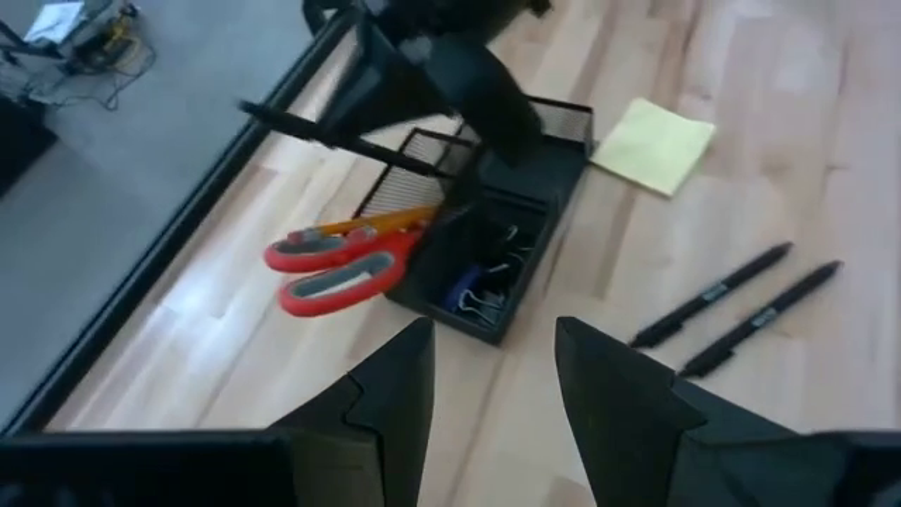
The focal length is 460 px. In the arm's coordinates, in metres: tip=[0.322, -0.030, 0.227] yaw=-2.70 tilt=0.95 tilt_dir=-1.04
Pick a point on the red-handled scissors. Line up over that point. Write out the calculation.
Red-handled scissors: at (386, 255)
Spot straight below the gripper: (516, 479)
Gap right in the picture ≈ -0.065 m
Gap up in the picture ≈ 0.105 m
Picture right, in the arm's axes = (cos(yaw), sin(yaw)) = (cos(-2.70), sin(-2.70)) = (-0.904, -0.427)
Picture up, in the arm's axes = (-sin(yaw), cos(yaw)) = (0.427, -0.904)
Move = gap right × picture right + gap up × picture up = -0.065 × (-0.904, -0.427) + 0.105 × (0.427, -0.904) = (0.104, -0.067) m
Goal = tip + move = (0.322, -0.030) + (0.104, -0.067) = (0.426, -0.097) m
Distance to move = √(0.104² + (-0.067)²) = 0.124 m
Lined up to begin with (within 0.02 m)? 0.124 ≥ 0.02, so no
